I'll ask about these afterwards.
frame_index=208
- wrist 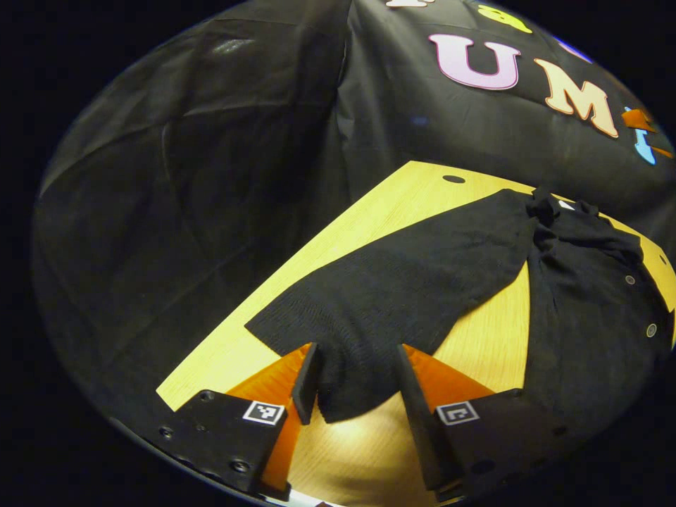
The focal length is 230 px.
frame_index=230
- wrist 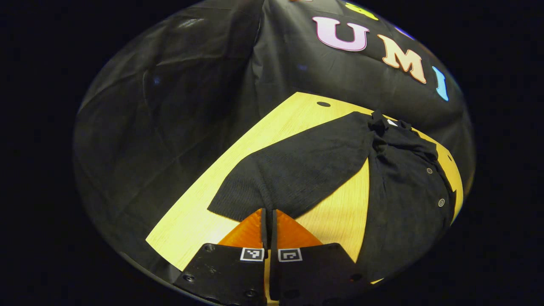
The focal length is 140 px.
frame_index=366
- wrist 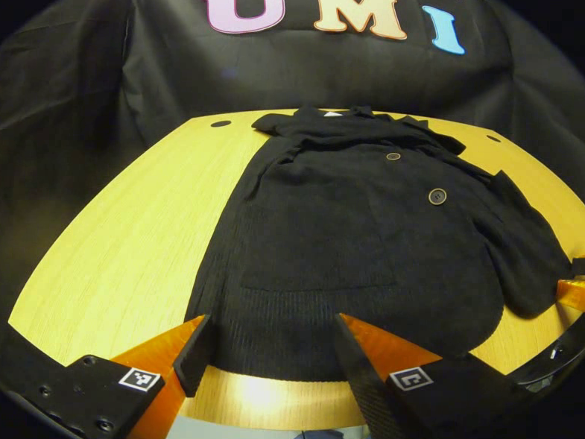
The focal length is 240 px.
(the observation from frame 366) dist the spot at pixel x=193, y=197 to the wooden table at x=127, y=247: 10 centimetres.
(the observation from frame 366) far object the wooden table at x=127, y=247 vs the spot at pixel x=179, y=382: The wooden table at x=127, y=247.
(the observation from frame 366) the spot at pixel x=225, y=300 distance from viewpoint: 15 centimetres.
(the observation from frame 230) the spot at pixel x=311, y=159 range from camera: 19 centimetres.
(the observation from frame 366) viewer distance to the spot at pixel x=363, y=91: 66 centimetres.
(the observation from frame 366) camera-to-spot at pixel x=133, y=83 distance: 57 centimetres.
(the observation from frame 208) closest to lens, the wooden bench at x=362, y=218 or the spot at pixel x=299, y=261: The spot at pixel x=299, y=261.
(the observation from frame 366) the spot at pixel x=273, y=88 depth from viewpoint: 66 centimetres.
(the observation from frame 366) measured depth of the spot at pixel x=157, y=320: 13 centimetres.
